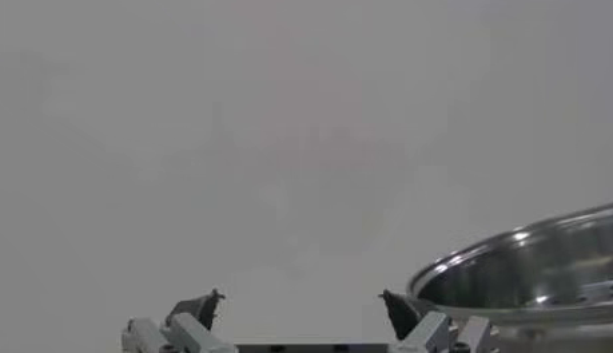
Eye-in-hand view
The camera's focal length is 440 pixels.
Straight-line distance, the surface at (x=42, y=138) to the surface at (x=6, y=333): 0.258 meters.
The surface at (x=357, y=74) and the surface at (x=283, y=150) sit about 0.154 meters from each other.
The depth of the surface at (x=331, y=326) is 0.631 meters.
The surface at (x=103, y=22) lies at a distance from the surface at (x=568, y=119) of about 0.704 meters.
